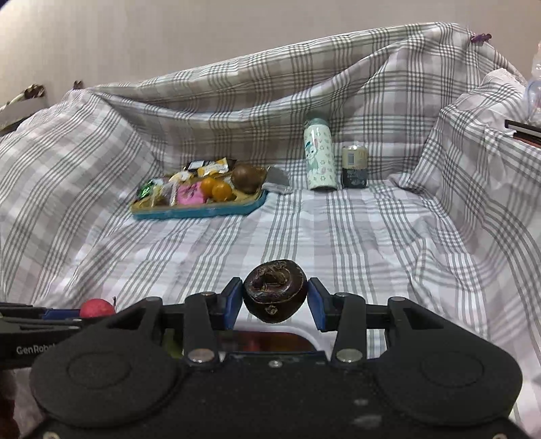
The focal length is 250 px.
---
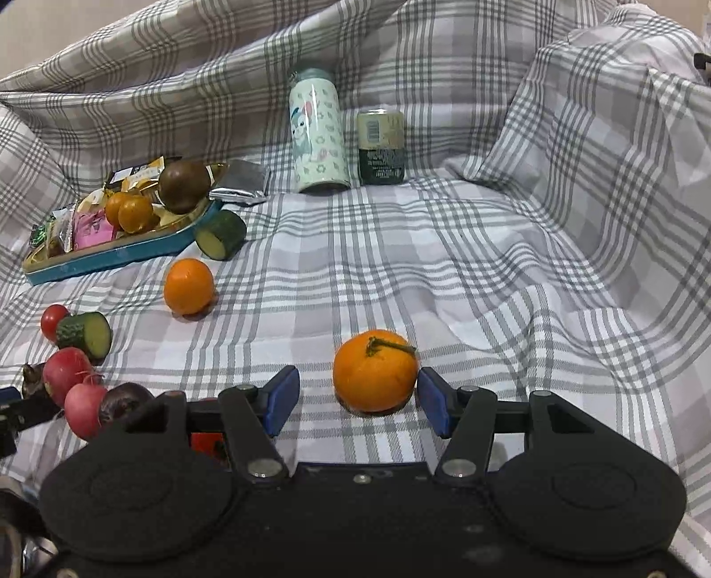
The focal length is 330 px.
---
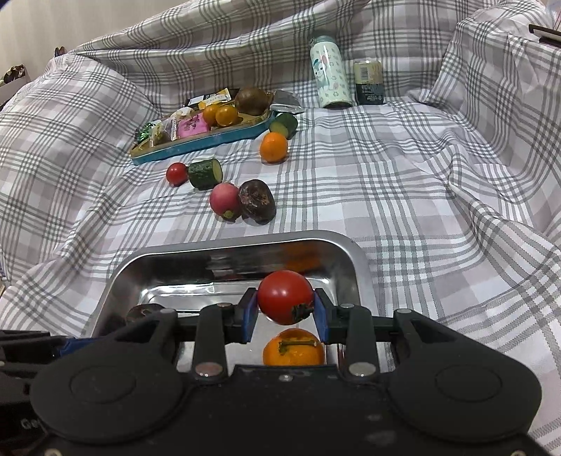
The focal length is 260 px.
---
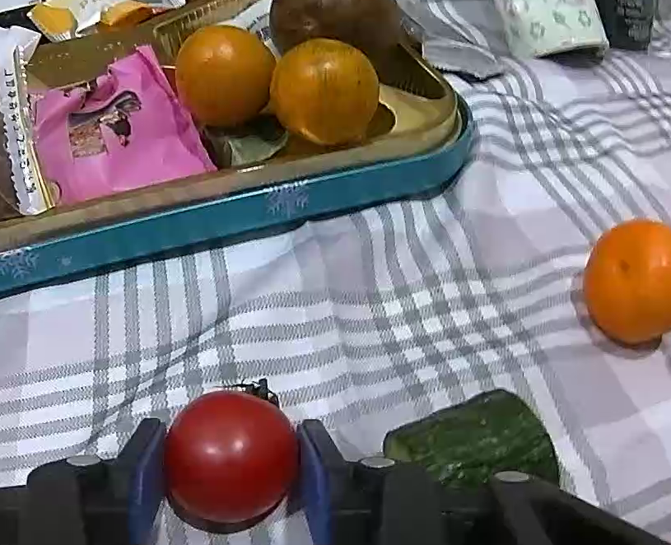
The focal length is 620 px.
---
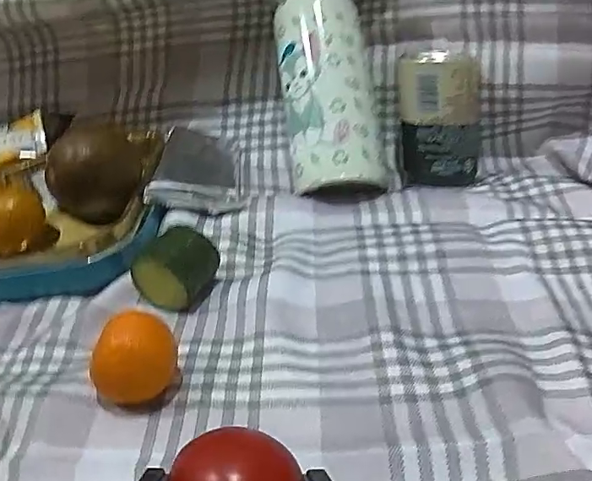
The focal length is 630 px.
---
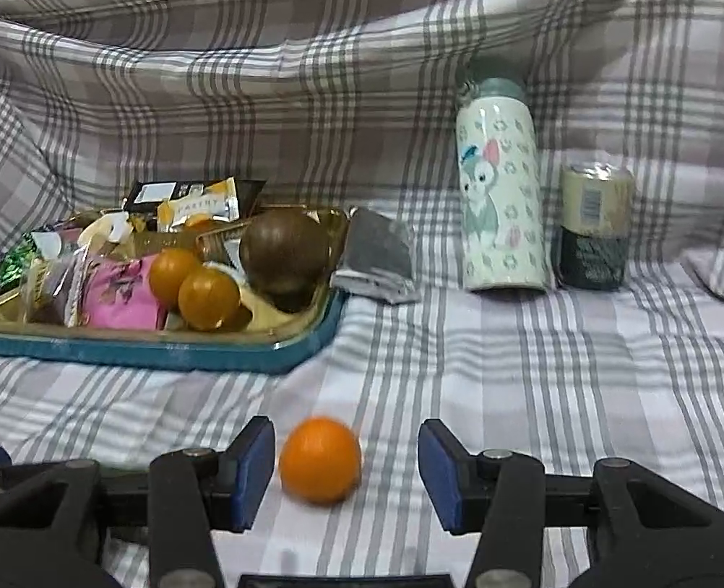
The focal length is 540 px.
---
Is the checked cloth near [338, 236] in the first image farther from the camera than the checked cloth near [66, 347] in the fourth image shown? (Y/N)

Y

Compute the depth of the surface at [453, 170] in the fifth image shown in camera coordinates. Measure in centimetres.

43.0

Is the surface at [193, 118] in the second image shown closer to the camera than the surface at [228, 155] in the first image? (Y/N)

Y

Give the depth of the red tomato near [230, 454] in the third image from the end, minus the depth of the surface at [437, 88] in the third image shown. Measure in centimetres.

-25.4

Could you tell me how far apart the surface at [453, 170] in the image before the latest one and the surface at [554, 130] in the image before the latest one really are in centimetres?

9.7

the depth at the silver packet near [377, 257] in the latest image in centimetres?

40.8

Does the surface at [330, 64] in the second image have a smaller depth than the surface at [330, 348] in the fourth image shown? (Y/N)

N

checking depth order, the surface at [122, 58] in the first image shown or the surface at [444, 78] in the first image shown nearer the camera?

surface at [444, 78] in the first image shown

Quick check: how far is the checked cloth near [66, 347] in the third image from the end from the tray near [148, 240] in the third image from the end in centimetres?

4.8

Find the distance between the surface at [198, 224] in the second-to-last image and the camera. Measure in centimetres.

39.6

